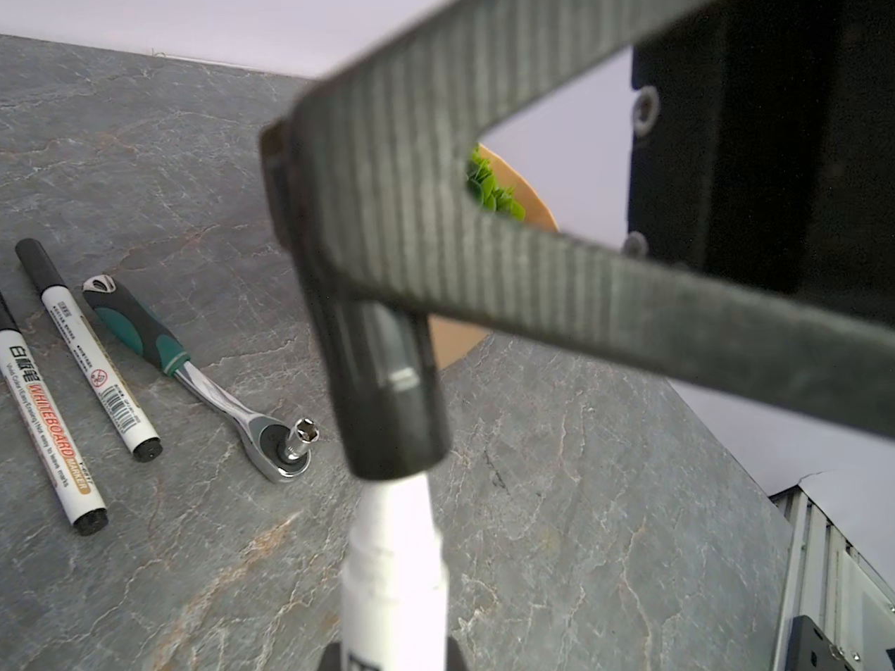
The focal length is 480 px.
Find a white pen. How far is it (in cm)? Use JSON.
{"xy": [139, 434], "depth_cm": 23.4}
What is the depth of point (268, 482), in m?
0.27
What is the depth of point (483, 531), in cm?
32.0
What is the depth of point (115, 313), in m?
0.26
